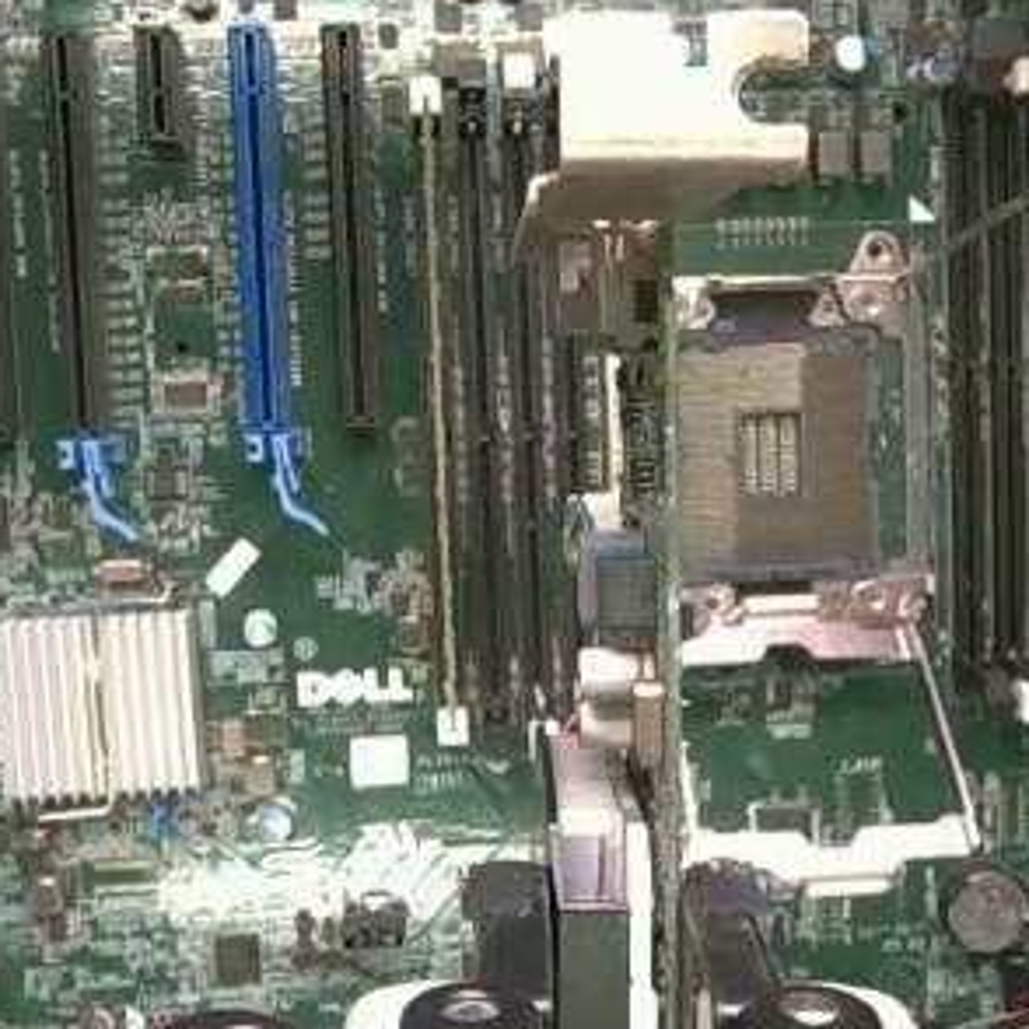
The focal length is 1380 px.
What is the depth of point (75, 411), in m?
0.307
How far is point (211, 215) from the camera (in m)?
0.312
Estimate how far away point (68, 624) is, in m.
0.311
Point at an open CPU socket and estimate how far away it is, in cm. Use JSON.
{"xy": [771, 439], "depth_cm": 32.4}
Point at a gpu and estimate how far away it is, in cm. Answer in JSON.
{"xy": [596, 946], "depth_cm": 13.0}
